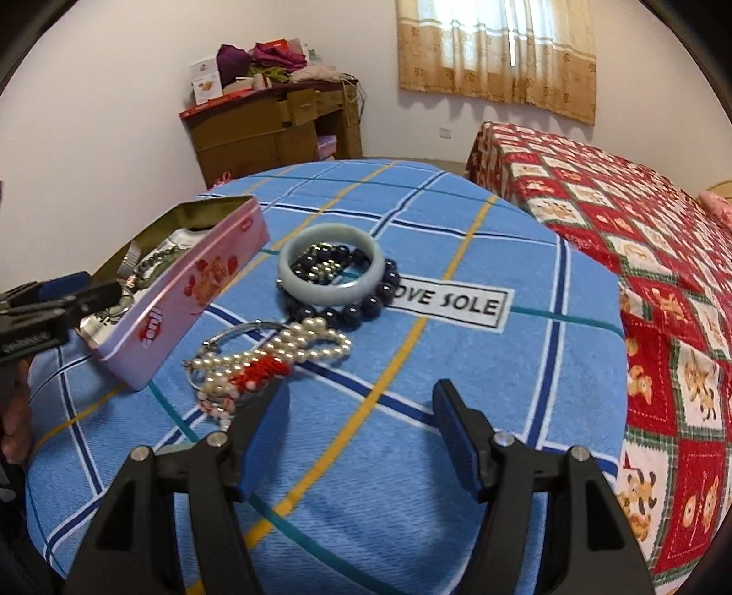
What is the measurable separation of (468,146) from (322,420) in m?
2.265

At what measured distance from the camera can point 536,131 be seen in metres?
0.875

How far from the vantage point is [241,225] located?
8.72 inches

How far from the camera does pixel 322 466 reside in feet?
0.348

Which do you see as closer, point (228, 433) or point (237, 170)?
point (228, 433)

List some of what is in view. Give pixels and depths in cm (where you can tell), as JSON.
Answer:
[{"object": "brown cabinet", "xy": [274, 128], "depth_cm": 101.7}, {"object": "blue checked cloth", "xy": [434, 219], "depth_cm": 24.5}, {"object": "red quilt", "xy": [639, 237]}, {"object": "pearl bracelet", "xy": [283, 349]}, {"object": "pale bangle", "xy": [331, 265]}]

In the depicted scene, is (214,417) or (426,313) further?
(426,313)

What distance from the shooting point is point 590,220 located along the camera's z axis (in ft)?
0.900

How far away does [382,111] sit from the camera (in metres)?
1.822

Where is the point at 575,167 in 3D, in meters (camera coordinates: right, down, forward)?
(0.486, -0.308, 0.462)

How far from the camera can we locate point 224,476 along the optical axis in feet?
0.188

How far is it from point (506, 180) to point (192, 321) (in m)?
0.613

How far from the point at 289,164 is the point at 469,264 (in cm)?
121.7

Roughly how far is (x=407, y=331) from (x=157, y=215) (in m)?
1.403

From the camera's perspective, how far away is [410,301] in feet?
0.593

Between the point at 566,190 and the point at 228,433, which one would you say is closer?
the point at 228,433

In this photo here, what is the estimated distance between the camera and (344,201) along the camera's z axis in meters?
0.296

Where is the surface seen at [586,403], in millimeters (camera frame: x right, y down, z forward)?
(104, 47, 94)
